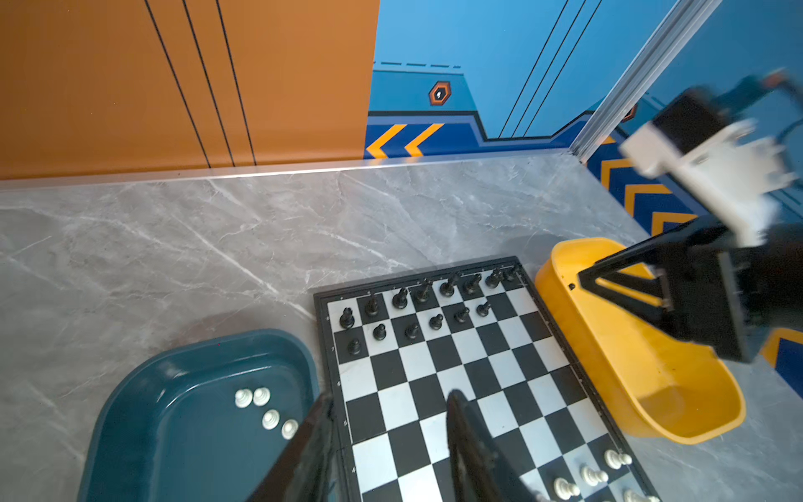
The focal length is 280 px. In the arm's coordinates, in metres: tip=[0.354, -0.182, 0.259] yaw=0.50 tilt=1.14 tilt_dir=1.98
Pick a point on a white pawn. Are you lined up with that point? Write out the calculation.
White pawn: at (617, 459)
Spot straight below the gripper: (343, 458)
Error right in the image ≈ 0.288 m
Error up in the image ≈ -0.002 m
Image right, in the arm's axes = (cos(yaw), sin(yaw)) = (cos(0.50), sin(0.50)) = (0.878, 0.479)
Image up, in the arm's axes = (-sin(yaw), cos(yaw)) = (-0.479, 0.878)
Move = error right · image right + error up · image up = 0.288 · (0.878, 0.479) + (-0.002) · (-0.479, 0.878) = (0.254, 0.136) m
New position = tip + move = (0.354, -0.182) + (0.254, 0.136) = (0.608, -0.046) m
Length of the move = √(0.254² + 0.136²) = 0.288 m
Lined up (within 0.02 m)? 0.288 ≥ 0.02, so no
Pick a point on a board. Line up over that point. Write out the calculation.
Board: at (503, 356)
Spot straight below the gripper: (343, 458)
Error right in the image ≈ 0.188 m
Error up in the image ≈ 0.097 m
Image right, in the arm's axes = (cos(yaw), sin(yaw)) = (cos(0.50), sin(0.50)) = (0.878, 0.479)
Image up, in the arm's axes = (-sin(yaw), cos(yaw)) = (-0.479, 0.878)
Move = error right · image right + error up · image up = 0.188 · (0.878, 0.479) + 0.097 · (-0.479, 0.878) = (0.119, 0.175) m
New position = tip + move = (0.354, -0.182) + (0.119, 0.175) = (0.473, -0.007) m
Length of the move = √(0.119² + 0.175²) = 0.212 m
Already lined up (within 0.02 m)? 0.212 ≥ 0.02, so no
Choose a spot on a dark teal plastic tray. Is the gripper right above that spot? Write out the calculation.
Dark teal plastic tray: at (177, 445)
Spot straight below the gripper: (343, 458)
Error right in the image ≈ -0.155 m
Error up in the image ≈ 0.011 m
Image right, in the arm's axes = (cos(yaw), sin(yaw)) = (cos(0.50), sin(0.50)) = (0.878, 0.479)
Image up, in the arm's axes = (-sin(yaw), cos(yaw)) = (-0.479, 0.878)
Move = error right · image right + error up · image up = -0.155 · (0.878, 0.479) + 0.011 · (-0.479, 0.878) = (-0.141, -0.065) m
New position = tip + move = (0.354, -0.182) + (-0.141, -0.065) = (0.213, -0.247) m
Length of the move = √((-0.141)² + (-0.065)²) = 0.155 m
Lined up (within 0.02 m)? 0.155 ≥ 0.02, so no
